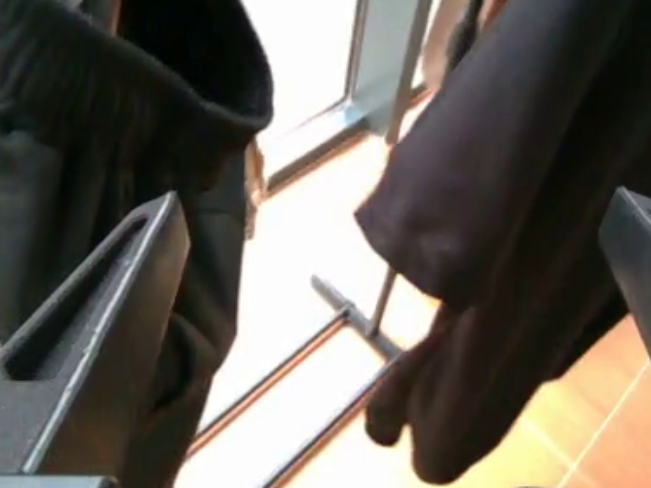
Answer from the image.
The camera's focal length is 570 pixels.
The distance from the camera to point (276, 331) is 129 centimetres.
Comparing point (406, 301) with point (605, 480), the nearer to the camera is point (605, 480).
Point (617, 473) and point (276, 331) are 79 centimetres apart.
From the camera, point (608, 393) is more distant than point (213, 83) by 90 centimetres.
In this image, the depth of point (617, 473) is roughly 115 centimetres.
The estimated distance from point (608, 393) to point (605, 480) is 19 centimetres.
